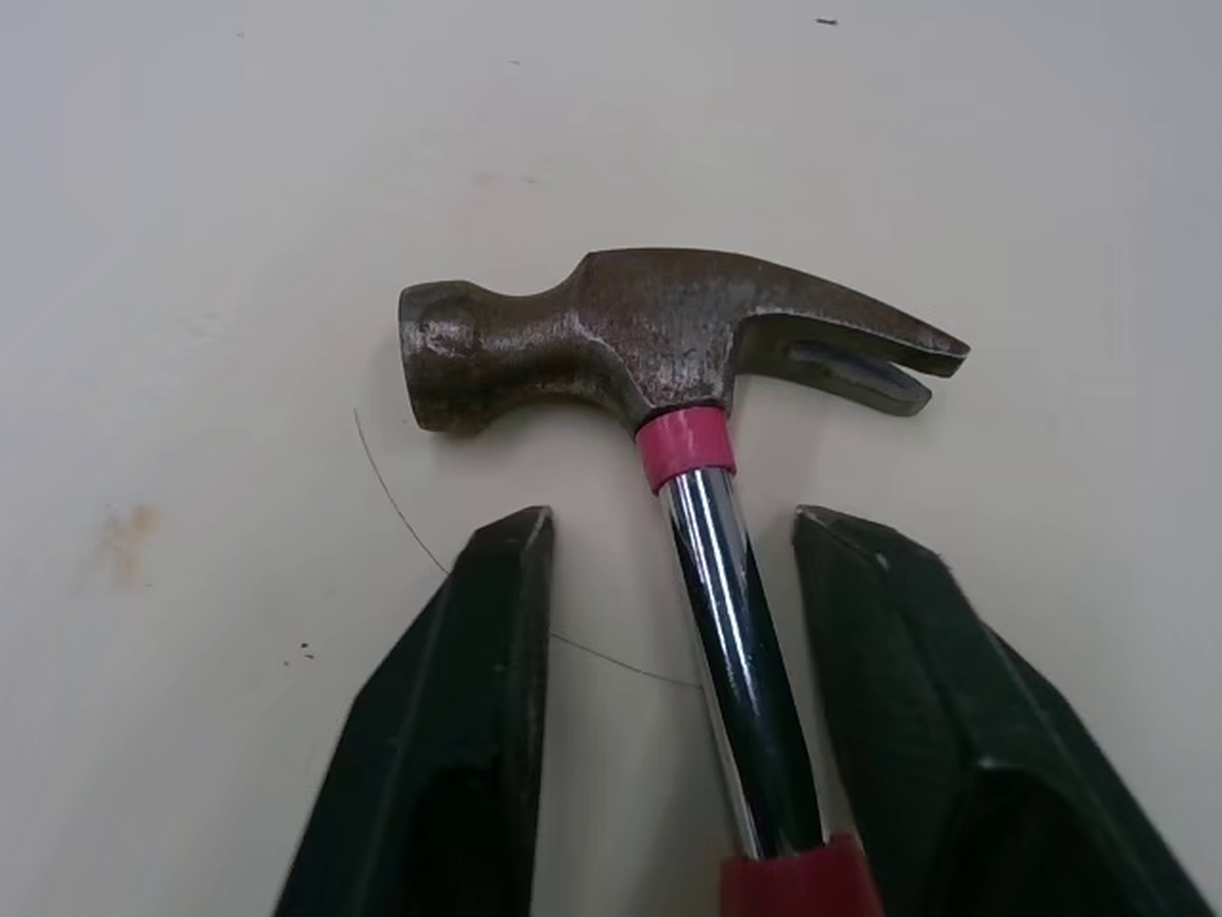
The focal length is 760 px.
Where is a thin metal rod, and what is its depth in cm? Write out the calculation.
Position in the image: (766, 765)
Opposite edges: (697, 470), (786, 853)
Apparent size = sqrt((786 - 697)^2 + (853 - 470)^2) = 393 px
Actual size ≈ 4.3 cm
Distance from the camera = focal length * actual size / apparent size = 760 * 4.3 / 393 = 8.3 cm
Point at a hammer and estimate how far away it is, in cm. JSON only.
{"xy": [646, 333], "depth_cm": 9.7}
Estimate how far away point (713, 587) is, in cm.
8.7
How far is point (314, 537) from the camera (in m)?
0.102
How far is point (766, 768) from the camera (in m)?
0.081
